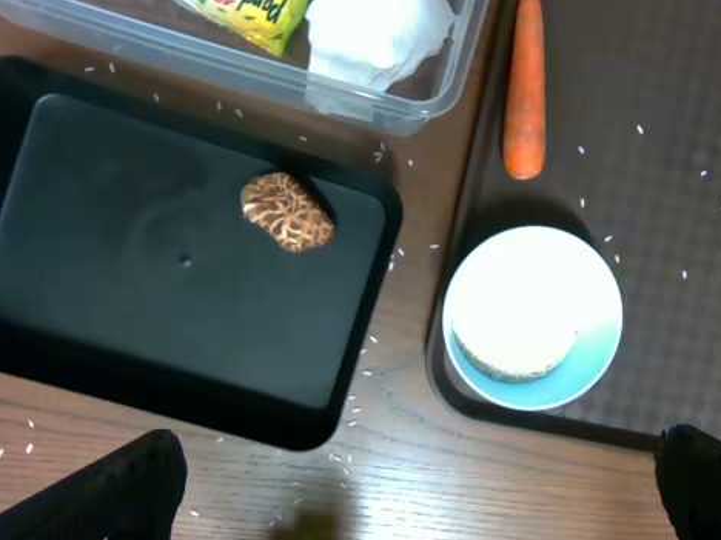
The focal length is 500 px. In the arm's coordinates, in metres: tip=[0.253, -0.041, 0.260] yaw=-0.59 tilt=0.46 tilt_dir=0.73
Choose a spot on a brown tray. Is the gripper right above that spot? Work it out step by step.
Brown tray: at (703, 68)
Spot straight below the gripper: (375, 318)
Gap right in the image ≈ 0.248 m
Gap up in the image ≈ 0.191 m
Image right, in the arm's axes = (cos(yaw), sin(yaw)) = (cos(-0.59), sin(-0.59)) = (0.831, -0.556)
Image up, in the arm's axes = (-sin(yaw), cos(yaw)) = (0.556, 0.831)
Move = gap right · image right + gap up · image up = 0.248 · (0.831, -0.556) + 0.191 · (0.556, 0.831) = (0.312, 0.021) m
Goal = tip + move = (0.253, -0.041) + (0.312, 0.021) = (0.565, -0.020) m
Length of the move = √(0.312² + 0.021²) = 0.313 m
Lined up (within 0.02 m)? 0.313 ≥ 0.02, so no
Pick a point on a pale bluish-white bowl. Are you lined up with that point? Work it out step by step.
Pale bluish-white bowl: at (556, 251)
Spot straight below the gripper: (375, 318)
Gap right in the image ≈ 0.121 m
Gap up in the image ≈ 0.048 m
Image right, in the arm's axes = (cos(yaw), sin(yaw)) = (cos(-0.59), sin(-0.59)) = (0.831, -0.556)
Image up, in the arm's axes = (-sin(yaw), cos(yaw)) = (0.556, 0.831)
Move = gap right · image right + gap up · image up = 0.121 · (0.831, -0.556) + 0.048 · (0.556, 0.831) = (0.127, -0.027) m
Goal = tip + move = (0.253, -0.041) + (0.127, -0.027) = (0.380, -0.068) m
Length of the move = √(0.127² + (-0.027)²) = 0.130 m
Lined up (within 0.02 m)? 0.130 ≥ 0.02, so no
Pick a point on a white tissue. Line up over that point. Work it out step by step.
White tissue: at (375, 36)
Spot straight below the gripper: (375, 318)
Gap right in the image ≈ -0.002 m
Gap up in the image ≈ 0.190 m
Image right, in the arm's axes = (cos(yaw), sin(yaw)) = (cos(-0.59), sin(-0.59)) = (0.831, -0.556)
Image up, in the arm's axes = (-sin(yaw), cos(yaw)) = (0.556, 0.831)
Move = gap right · image right + gap up · image up = -0.002 · (0.831, -0.556) + 0.190 · (0.556, 0.831) = (0.104, 0.159) m
Goal = tip + move = (0.253, -0.041) + (0.104, 0.159) = (0.357, 0.118) m
Length of the move = √(0.104² + 0.159²) = 0.190 m
Lined up before moving (within 0.02 m)? 0.190 ≥ 0.02, so no
